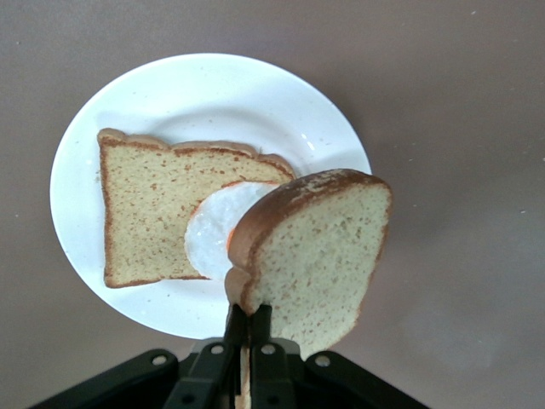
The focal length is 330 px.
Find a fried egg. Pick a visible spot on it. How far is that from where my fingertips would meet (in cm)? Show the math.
Where the fingertips would meet: pixel (252, 325), depth ≈ 16.4 cm
Fried egg: pixel (214, 234), depth ≈ 23.7 cm
Ahead = object depth - fingertip depth = 23.7 - 16.4 = 7.3 cm
Right of the fingertips ≈ -3.3 cm
Down from the fingertips ≈ -3.9 cm
Total distance = √(ahead² + right² + down²) = √(7.3² + (-3.3)² + (-3.9)²) = 8.9 cm
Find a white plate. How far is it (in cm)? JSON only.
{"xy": [214, 95], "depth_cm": 20.8}
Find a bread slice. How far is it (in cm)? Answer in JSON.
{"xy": [145, 204], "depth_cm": 22.0}
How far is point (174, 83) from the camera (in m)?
0.198
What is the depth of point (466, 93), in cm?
24.5
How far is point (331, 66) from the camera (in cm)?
22.9
